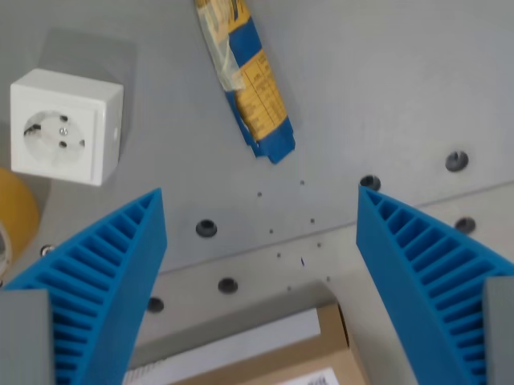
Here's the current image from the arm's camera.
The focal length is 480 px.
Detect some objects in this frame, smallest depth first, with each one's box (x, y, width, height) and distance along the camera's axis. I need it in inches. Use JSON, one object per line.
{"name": "blue yellow snack wrapper", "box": [195, 0, 101, 164], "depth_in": 12.9}
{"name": "white power socket", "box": [10, 69, 114, 116], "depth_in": 13.3}
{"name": "yellow tape roll", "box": [0, 168, 39, 109], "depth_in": 14.9}
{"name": "brown cardboard box", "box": [174, 303, 194, 82], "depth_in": 15.6}

